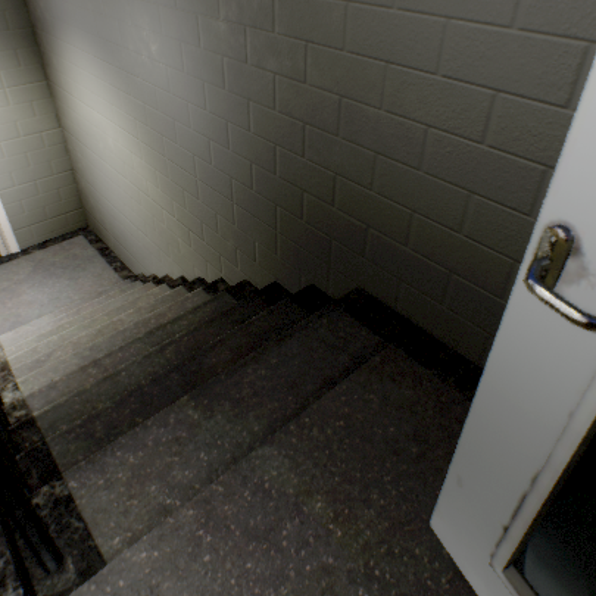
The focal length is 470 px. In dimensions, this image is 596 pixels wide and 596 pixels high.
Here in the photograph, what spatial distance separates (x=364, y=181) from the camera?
1851 mm

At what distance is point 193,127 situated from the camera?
2.68 metres

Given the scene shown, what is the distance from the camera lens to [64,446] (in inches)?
70.2

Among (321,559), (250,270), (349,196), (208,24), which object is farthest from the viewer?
(250,270)

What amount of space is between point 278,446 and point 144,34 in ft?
8.04

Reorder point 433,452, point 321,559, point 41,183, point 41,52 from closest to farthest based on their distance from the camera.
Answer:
point 321,559, point 433,452, point 41,52, point 41,183

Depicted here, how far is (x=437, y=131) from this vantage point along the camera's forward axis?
4.90 feet

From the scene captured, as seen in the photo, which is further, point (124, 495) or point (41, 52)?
point (41, 52)

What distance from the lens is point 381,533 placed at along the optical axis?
142 cm

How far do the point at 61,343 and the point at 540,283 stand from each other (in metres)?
3.30

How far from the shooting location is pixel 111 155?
156 inches

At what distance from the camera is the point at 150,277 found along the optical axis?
14.4 feet

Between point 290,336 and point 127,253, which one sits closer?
point 290,336

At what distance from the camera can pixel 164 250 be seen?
3.98m

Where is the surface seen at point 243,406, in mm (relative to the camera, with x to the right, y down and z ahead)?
(-191, 364, 1708)

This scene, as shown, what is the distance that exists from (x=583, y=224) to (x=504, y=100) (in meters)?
0.78

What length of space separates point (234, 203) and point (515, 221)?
167 cm

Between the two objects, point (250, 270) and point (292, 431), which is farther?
point (250, 270)

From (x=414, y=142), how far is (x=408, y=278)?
0.57 m

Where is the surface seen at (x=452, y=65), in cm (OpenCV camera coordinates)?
(47, -71, 135)

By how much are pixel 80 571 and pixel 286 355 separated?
90 cm

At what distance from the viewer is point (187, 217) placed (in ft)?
10.8

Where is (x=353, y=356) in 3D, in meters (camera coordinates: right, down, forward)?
(0.22, 0.21, 1.88)
